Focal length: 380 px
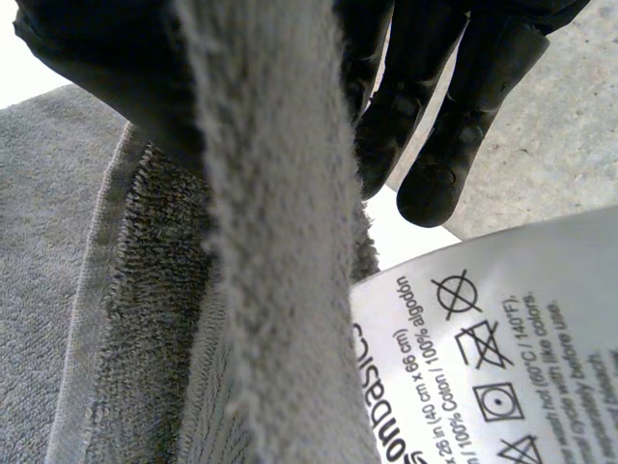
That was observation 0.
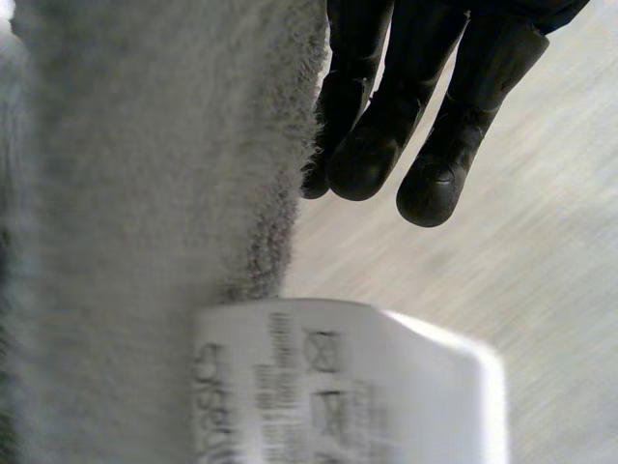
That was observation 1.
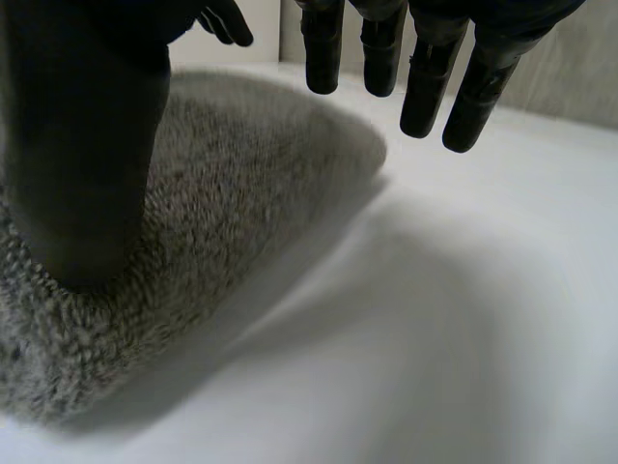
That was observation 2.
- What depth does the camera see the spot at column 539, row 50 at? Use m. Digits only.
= 0.543
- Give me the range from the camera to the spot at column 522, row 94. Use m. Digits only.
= 0.575
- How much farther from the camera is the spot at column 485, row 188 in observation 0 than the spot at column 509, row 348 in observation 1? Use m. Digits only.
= 0.113
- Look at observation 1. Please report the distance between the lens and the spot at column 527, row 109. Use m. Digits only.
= 0.550
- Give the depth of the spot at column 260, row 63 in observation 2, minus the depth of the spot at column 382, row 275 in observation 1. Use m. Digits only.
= 0.322
